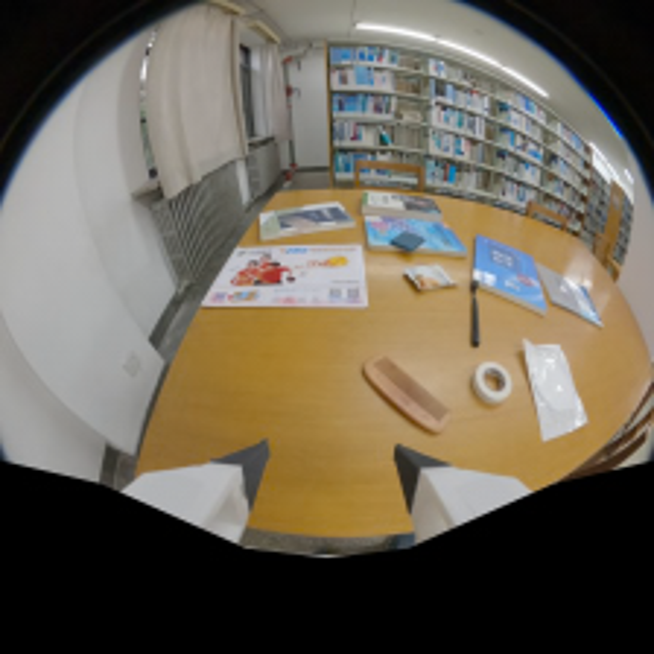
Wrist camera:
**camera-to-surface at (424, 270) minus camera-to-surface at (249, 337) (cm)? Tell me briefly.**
The surface at (424, 270) is 9.8 centimeters farther back.

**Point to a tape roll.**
(491, 383)

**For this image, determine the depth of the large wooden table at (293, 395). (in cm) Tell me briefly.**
The depth is 33.0 centimeters.

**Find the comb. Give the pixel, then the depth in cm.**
(404, 392), 31.9 centimeters

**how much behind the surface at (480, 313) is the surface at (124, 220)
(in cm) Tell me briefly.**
52.6 centimeters.

